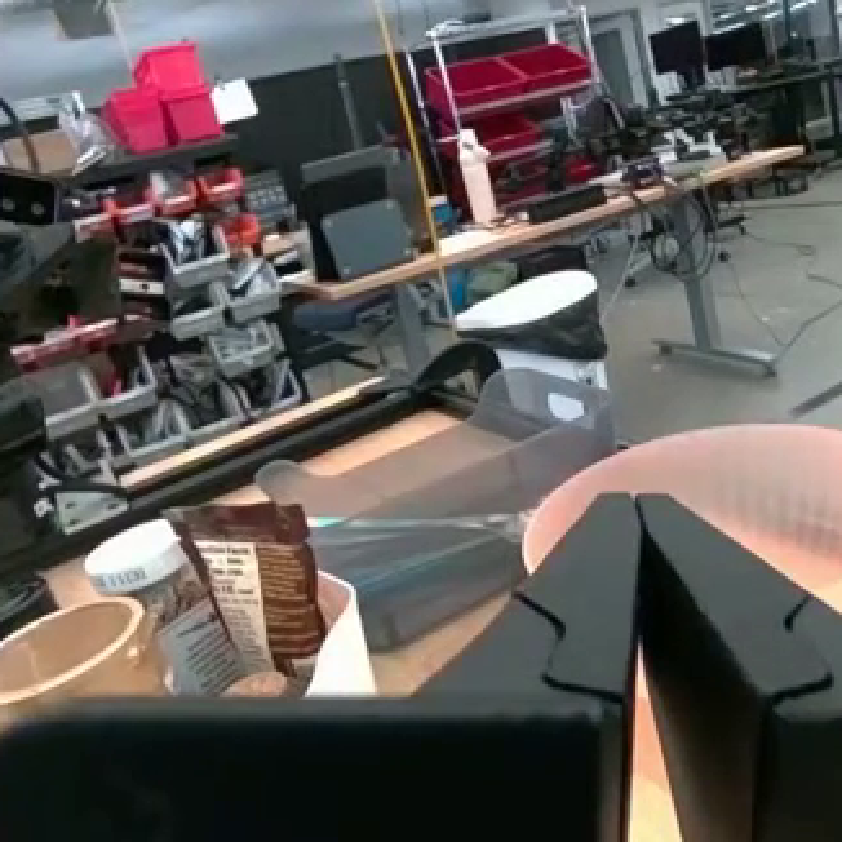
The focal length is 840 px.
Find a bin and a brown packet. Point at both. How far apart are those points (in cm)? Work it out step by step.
Bin: at (535, 321), depth ≈ 229.3 cm
Brown packet: at (249, 535), depth ≈ 33.9 cm
Gap in the image plane ≈ 24.8 cm
Depth gap = 229.3 − 33.9 = 195.4 cm
Distance = √(gap in the image plane² + depth gap²) = √(24.8² + 195.4²) = 197.0 cm
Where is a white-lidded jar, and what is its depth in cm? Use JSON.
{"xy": [140, 569], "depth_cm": 35.1}
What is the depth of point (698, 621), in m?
0.074
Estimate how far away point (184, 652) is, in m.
0.363
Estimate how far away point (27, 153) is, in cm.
199.8
